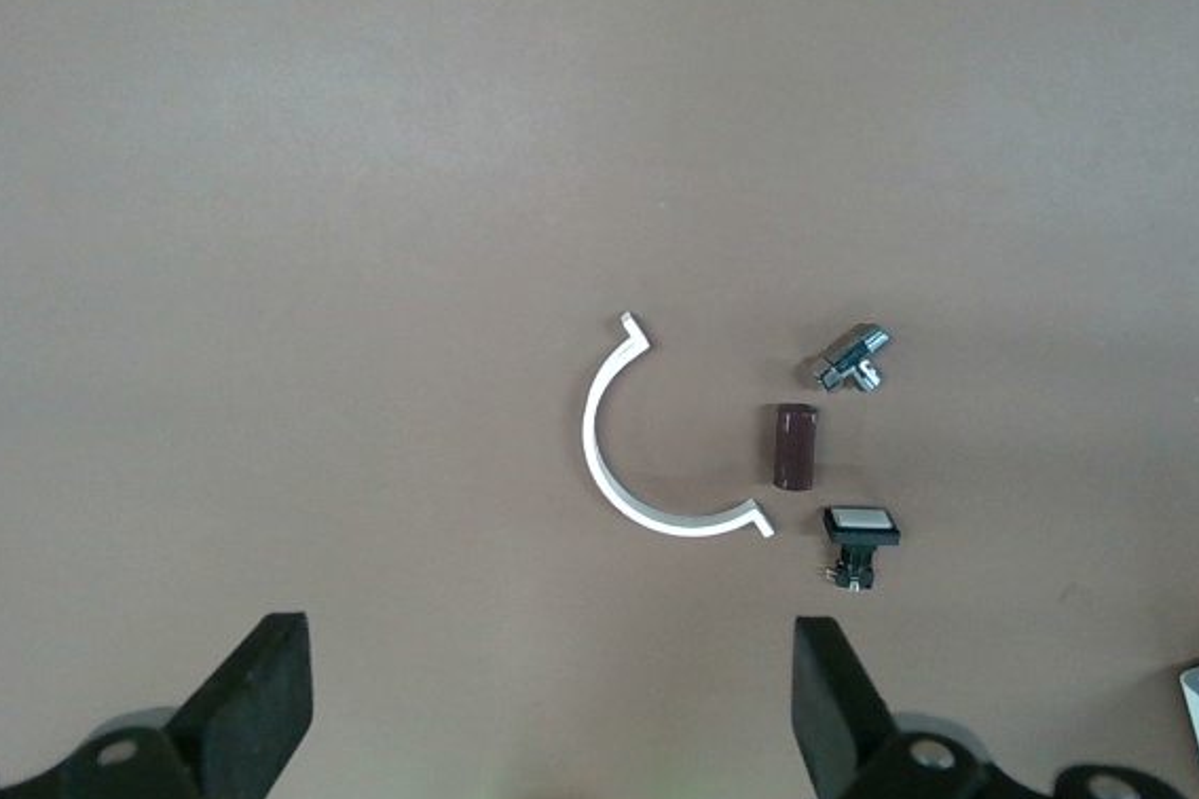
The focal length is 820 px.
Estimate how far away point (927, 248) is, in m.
0.60
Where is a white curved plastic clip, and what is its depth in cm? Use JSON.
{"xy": [745, 514], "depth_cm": 62.2}
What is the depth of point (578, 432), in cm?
63.3
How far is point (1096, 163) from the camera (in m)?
0.58
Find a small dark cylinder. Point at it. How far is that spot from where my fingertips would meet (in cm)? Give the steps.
Where the fingertips would meet: at (551, 663), depth: about 16.4 cm
Small dark cylinder: at (796, 419), depth: about 60.2 cm
Forward = object depth - fingertip depth = 60.2 - 16.4 = 43.8 cm
Right of the fingertips: about 15.2 cm
Down from the fingertips: about -1.4 cm
Distance = sqrt(forward^2 + right^2 + down^2) = sqrt(43.8^2 + 15.2^2 + (-1.4)^2) = 46.4 cm
